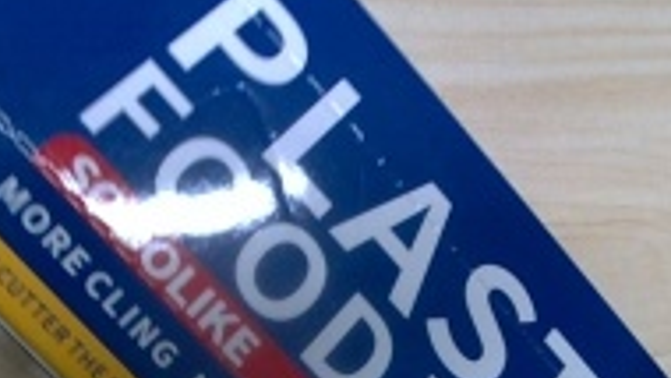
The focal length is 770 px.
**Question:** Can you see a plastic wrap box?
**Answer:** Yep

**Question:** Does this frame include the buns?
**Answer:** Nope

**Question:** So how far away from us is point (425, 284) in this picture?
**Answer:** Approximately 8.3cm.

